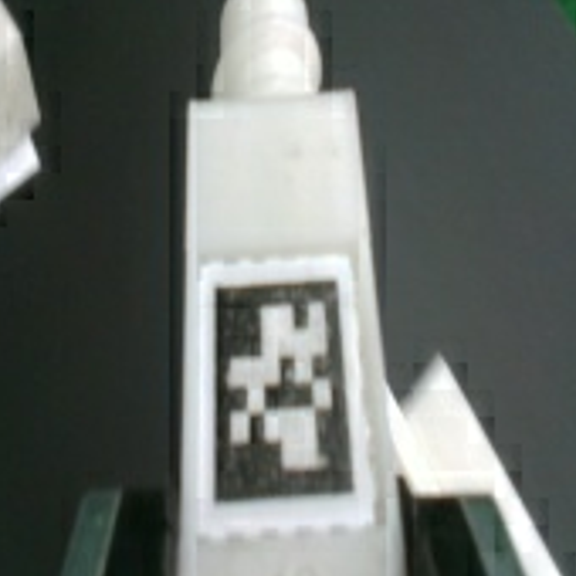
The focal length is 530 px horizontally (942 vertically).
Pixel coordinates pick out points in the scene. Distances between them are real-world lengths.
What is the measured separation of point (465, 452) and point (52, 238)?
0.174 m

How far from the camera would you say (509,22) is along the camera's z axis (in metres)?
0.290

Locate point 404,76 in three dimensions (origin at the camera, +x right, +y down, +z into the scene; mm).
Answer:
(58, -59, 266)

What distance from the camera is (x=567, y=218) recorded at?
262mm

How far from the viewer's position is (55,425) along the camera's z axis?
0.195 m

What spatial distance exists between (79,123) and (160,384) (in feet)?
0.255

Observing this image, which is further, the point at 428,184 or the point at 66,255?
the point at 428,184

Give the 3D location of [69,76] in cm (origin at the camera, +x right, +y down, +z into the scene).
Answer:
(-9.8, -5.3, 23.3)

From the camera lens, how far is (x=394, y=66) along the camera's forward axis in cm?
26.6

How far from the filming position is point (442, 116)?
0.263 metres

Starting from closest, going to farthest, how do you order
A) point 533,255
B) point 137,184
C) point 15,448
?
point 15,448 → point 137,184 → point 533,255

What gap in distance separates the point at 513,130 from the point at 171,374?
0.590 feet

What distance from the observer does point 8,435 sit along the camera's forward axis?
191 mm

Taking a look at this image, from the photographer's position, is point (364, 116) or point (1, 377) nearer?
point (1, 377)

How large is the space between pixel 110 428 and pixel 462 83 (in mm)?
191

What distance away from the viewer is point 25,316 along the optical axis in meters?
0.203

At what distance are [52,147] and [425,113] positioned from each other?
17.2 cm

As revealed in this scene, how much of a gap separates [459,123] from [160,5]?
0.148 metres

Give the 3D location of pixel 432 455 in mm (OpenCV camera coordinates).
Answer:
(57, 38, 220)

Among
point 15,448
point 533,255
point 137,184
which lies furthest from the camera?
point 533,255

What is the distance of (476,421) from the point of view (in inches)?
8.97

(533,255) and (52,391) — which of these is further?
(533,255)

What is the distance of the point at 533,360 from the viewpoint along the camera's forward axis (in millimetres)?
238
